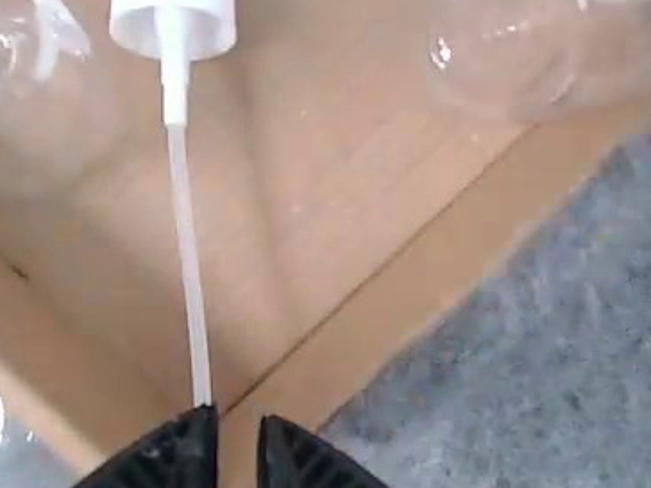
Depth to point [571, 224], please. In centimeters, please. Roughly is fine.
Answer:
Roughly 19 centimeters from the viewpoint.
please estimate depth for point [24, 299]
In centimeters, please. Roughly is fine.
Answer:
Maybe 17 centimeters.
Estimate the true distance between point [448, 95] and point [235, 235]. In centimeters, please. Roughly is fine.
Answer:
roughly 6 centimeters
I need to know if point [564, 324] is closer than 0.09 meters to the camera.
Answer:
no
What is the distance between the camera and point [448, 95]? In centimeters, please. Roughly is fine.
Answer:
The camera is 19 centimeters from point [448, 95].
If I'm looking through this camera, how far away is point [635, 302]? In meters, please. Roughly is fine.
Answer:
That's 0.20 meters.
